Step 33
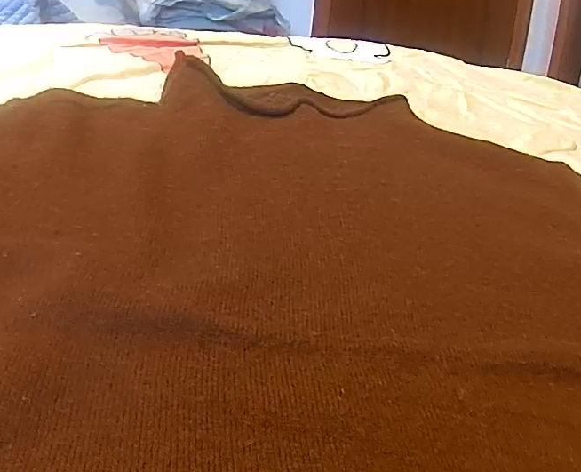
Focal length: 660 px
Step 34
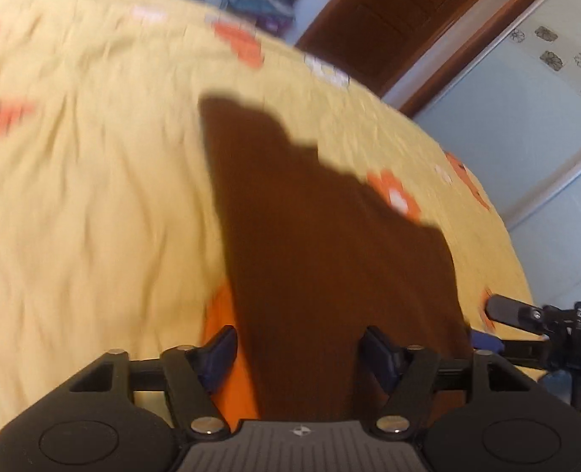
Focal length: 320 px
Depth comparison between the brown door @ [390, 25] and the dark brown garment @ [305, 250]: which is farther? the brown door
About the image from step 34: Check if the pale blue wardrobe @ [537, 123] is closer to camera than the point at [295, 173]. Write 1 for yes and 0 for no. 0
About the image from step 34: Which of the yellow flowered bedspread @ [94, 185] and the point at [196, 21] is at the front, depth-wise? the yellow flowered bedspread @ [94, 185]
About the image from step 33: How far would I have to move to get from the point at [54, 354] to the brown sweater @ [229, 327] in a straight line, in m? 0.057 m
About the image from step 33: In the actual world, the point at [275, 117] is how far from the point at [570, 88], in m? 0.477 m
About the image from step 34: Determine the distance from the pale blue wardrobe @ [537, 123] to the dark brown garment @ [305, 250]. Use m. 1.184 m
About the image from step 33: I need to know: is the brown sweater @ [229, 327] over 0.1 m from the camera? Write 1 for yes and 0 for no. 1
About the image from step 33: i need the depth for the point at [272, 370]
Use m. 0.199 m
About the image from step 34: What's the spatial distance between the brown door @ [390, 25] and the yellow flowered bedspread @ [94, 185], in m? 2.642 m
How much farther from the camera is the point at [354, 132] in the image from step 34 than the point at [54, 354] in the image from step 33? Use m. 0.240 m
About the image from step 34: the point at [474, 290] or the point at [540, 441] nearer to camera the point at [540, 441]
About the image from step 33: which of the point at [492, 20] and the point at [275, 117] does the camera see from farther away the point at [492, 20]
